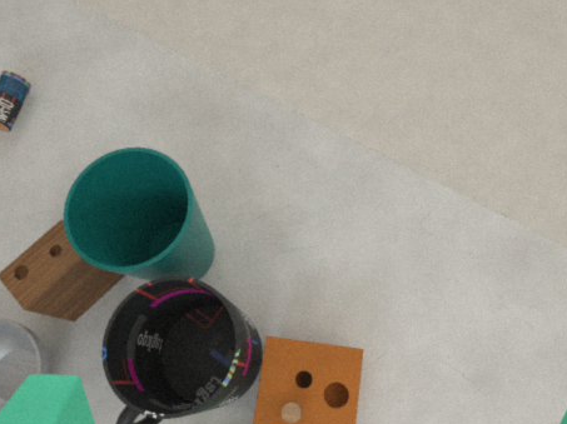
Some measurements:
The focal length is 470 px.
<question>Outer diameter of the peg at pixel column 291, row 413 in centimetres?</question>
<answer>1.2 centimeters</answer>
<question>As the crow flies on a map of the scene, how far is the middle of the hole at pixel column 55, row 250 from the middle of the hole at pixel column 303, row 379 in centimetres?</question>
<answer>20.2 centimeters</answer>
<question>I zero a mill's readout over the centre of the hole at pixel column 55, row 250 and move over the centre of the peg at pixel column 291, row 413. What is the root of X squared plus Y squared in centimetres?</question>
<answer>20.6 centimeters</answer>
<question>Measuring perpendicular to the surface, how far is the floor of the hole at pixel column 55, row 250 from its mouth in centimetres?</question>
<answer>0.7 centimeters</answer>
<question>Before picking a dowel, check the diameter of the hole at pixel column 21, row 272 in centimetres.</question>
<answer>1.1 centimeters</answer>
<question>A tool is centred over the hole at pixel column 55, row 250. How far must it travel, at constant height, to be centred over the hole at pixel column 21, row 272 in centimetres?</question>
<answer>2.8 centimeters</answer>
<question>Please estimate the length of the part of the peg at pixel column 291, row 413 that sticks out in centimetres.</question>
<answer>2.0 centimeters</answer>
